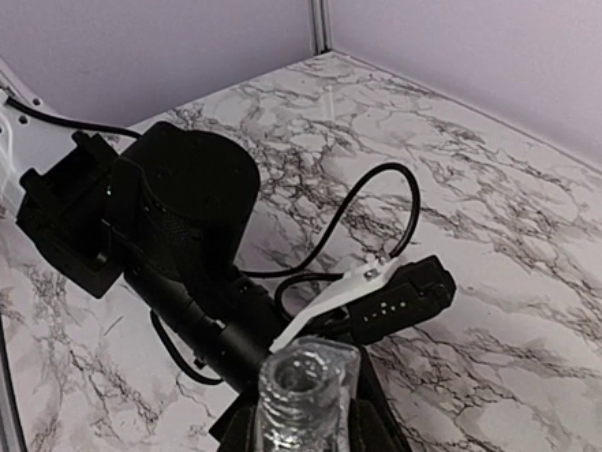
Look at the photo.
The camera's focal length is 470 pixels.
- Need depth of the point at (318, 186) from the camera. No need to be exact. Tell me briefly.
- Approximately 0.58 meters.
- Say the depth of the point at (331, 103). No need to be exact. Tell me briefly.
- Roughly 0.74 meters.
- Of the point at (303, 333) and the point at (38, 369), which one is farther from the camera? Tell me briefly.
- The point at (38, 369), I'd say.
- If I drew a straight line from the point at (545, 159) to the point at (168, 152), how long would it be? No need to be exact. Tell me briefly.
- Around 0.53 meters.
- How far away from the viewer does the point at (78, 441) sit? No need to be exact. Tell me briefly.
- Maybe 0.34 meters.
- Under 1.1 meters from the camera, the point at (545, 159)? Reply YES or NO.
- YES
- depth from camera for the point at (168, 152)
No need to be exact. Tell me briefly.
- I'd say 0.22 meters.
